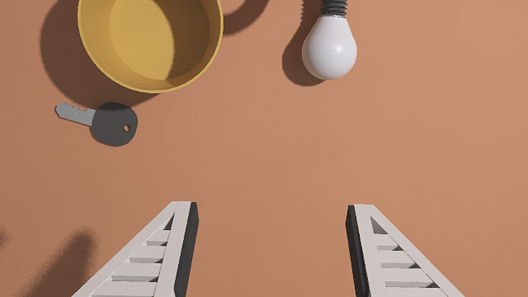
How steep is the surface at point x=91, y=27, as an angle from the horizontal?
About 86 deg
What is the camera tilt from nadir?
About 13 deg
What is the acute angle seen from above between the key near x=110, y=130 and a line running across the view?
About 18 deg
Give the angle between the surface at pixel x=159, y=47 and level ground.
About 0 deg
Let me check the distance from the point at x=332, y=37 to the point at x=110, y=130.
About 12.2 cm
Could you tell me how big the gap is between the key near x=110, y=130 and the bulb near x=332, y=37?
About 9.1 cm
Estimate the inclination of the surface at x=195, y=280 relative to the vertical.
About 90 deg
